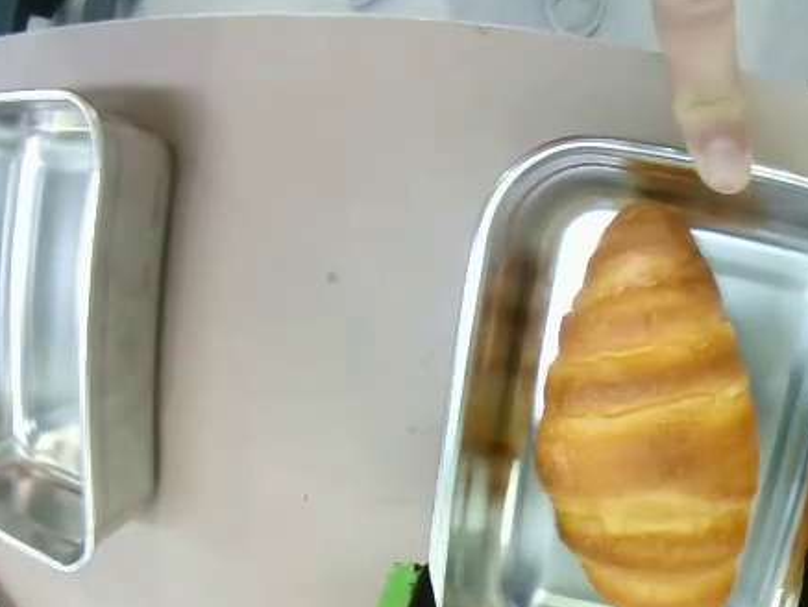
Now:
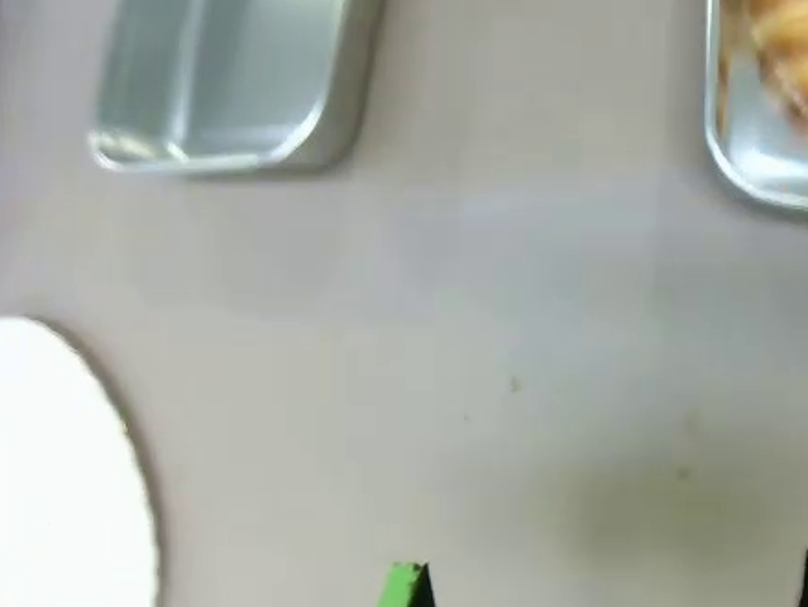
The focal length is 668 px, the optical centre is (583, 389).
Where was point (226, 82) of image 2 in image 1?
[48, 382]
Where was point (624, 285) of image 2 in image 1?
out of view
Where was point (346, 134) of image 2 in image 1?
[140, 499]
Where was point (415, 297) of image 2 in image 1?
out of view
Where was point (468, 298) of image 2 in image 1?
out of view
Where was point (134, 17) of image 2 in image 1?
out of view
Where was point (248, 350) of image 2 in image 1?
out of view
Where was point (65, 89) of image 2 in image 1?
out of view
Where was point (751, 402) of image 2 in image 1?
out of view
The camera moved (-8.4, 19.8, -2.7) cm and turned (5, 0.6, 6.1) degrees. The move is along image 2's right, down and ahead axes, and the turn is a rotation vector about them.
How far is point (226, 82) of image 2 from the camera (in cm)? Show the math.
Match in image 1: (48, 382)
Lens distortion: too large to triangulate
Estimated depth ≈ 27.2 cm
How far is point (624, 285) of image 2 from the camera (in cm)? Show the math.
Match in image 1: out of view, so can't triangulate
Estimated depth ≈ 27.6 cm
